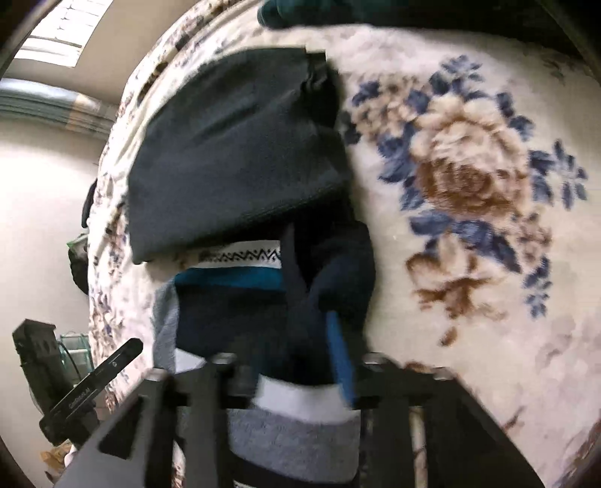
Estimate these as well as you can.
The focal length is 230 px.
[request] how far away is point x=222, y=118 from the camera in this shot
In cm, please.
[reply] 17.8 cm.
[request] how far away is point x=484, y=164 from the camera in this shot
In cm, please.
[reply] 12.8 cm.
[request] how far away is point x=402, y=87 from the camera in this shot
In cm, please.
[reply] 16.0 cm.
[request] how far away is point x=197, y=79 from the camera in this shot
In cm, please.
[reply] 19.5 cm.
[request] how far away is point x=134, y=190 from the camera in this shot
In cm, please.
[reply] 23.3 cm.
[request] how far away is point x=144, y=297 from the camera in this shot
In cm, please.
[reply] 28.1 cm.
